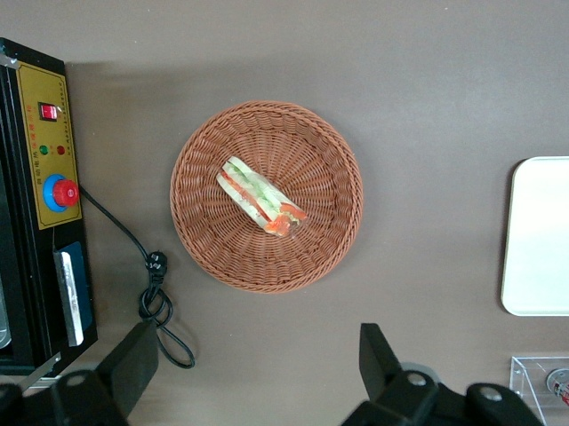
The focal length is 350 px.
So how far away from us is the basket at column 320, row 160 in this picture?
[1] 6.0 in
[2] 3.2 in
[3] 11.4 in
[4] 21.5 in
4
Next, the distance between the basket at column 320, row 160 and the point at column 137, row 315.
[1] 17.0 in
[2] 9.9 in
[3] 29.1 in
1
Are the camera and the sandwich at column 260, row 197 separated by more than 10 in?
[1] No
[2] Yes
2
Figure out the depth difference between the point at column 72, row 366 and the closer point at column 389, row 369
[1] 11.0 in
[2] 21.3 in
2
